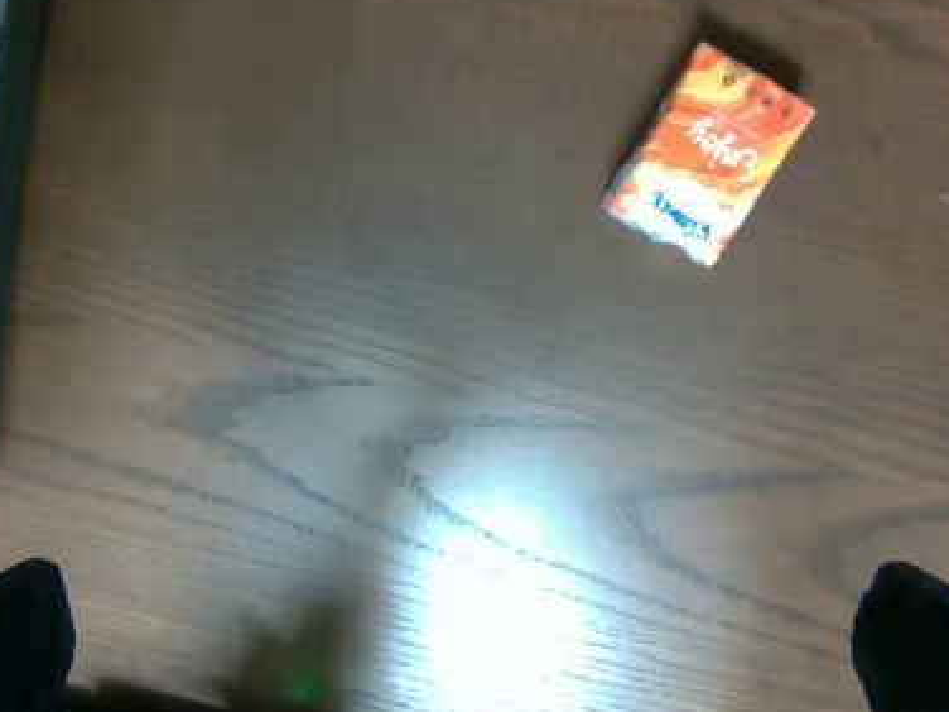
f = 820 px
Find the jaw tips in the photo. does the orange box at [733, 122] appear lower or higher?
higher
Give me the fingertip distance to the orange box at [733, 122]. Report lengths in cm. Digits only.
26.6
